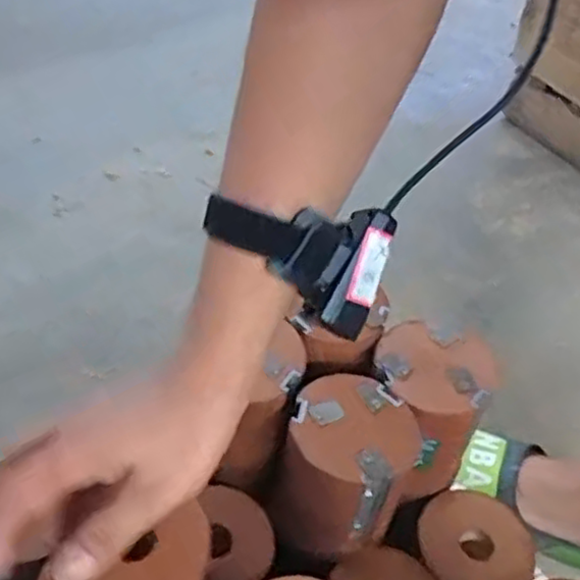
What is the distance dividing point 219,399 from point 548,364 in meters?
0.656

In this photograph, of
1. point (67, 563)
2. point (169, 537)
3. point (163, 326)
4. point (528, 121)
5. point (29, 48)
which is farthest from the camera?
point (29, 48)

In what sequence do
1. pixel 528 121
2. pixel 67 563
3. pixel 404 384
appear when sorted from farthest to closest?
pixel 528 121 → pixel 404 384 → pixel 67 563

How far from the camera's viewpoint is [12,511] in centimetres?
34.1

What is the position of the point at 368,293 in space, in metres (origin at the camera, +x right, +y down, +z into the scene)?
(0.041, 0.001, 0.385)

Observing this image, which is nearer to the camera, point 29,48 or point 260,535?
point 260,535

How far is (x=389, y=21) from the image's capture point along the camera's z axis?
1.039 ft

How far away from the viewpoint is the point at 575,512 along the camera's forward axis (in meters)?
0.711

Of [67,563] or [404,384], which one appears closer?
[67,563]

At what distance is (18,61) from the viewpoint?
1.481 meters

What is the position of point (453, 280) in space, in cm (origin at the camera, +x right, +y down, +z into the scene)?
(23.3, -1.5, 105.3)

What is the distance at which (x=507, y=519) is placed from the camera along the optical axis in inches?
20.72

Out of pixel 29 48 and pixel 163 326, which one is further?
pixel 29 48

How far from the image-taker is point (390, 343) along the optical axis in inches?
19.41

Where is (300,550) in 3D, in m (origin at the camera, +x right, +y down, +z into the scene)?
(0.005, 0.175, 0.491)

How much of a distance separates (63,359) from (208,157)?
0.422 metres

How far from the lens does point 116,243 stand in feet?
3.287

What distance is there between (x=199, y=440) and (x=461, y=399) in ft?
0.665

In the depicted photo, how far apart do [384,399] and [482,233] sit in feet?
2.439

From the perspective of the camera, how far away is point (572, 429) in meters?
0.887

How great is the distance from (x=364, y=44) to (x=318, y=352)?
0.765 ft

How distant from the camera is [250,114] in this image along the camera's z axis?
0.335 m

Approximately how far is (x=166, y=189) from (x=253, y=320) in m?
0.760
